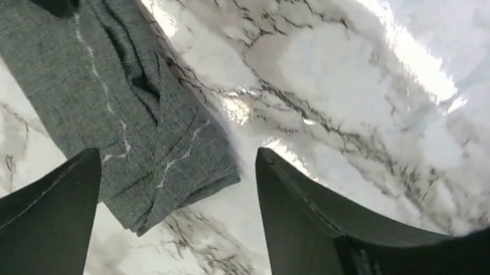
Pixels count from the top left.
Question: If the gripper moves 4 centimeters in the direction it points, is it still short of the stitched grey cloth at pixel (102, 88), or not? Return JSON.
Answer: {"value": true}

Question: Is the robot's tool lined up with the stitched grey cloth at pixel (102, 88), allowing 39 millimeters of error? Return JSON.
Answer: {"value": false}

